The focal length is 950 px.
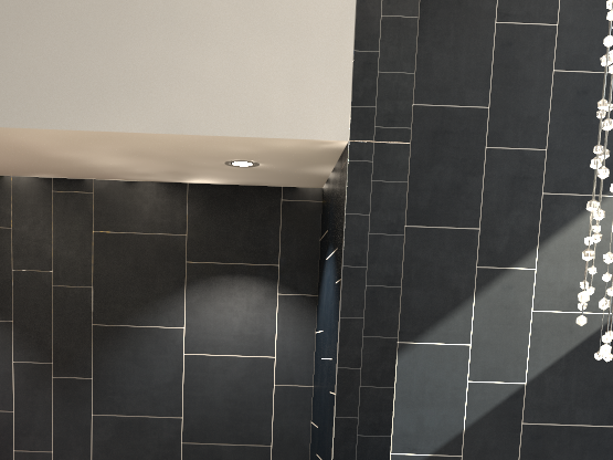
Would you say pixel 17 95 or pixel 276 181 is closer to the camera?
pixel 17 95

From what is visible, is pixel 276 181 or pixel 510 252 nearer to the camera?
pixel 510 252

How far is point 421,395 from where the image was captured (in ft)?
15.9

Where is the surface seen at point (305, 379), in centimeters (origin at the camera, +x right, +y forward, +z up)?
(0, 610, -91)

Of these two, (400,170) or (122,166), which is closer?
(400,170)

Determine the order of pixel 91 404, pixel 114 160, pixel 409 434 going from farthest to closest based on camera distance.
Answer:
pixel 91 404 → pixel 114 160 → pixel 409 434

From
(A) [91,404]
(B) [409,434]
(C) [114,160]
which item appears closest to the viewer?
(B) [409,434]

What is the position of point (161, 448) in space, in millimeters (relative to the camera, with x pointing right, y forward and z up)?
(-918, 5975, -1335)

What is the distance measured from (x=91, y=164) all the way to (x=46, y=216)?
2.03 ft

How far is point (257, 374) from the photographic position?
239 inches

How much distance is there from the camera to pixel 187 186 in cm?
619

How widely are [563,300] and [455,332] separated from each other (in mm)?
557

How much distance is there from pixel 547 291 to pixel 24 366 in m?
3.17

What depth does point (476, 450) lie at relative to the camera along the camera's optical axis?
4.84 meters

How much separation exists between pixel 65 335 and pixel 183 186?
1.17 metres

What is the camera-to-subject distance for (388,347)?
4867mm

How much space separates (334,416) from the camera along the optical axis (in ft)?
15.8

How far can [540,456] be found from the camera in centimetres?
486

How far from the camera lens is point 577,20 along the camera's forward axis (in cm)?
512

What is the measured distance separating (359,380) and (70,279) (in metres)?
2.18

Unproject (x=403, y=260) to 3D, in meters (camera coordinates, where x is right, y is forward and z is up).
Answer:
(0.48, 4.93, -0.15)

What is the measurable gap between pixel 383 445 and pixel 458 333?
0.66 m

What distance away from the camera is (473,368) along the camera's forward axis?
489cm
